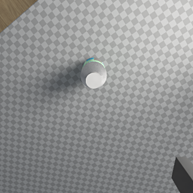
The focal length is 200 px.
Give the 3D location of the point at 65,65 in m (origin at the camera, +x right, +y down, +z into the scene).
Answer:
(-0.085, -0.083, 0.547)

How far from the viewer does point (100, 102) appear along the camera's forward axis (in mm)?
578

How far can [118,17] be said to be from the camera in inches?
20.35

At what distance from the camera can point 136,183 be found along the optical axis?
0.657m

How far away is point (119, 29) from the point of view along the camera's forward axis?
525mm

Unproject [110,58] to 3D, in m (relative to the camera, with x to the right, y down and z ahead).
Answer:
(0.036, -0.102, 0.544)

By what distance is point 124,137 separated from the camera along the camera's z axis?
1.998ft

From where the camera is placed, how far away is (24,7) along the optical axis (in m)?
1.371

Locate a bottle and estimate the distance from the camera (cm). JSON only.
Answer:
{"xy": [93, 76], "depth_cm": 37.4}

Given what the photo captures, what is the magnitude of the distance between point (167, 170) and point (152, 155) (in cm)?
7.6

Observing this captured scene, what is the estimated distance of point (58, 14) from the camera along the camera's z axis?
512 mm

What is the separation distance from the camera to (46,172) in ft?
2.103
